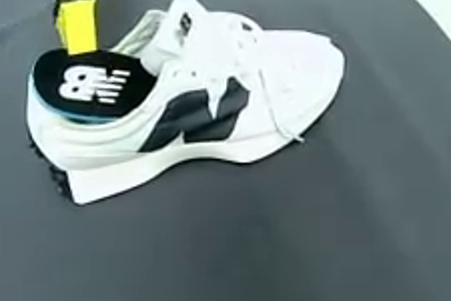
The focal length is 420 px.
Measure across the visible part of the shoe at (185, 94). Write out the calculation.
Physical span ≈ 13.6 cm
Opposite edges: (144, 19), (220, 159)
Apparent span = √((220 − 144)² + (159 − 19)²) = 159 px
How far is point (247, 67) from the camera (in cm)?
33.3
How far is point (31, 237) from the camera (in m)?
0.339
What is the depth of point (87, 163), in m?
0.331
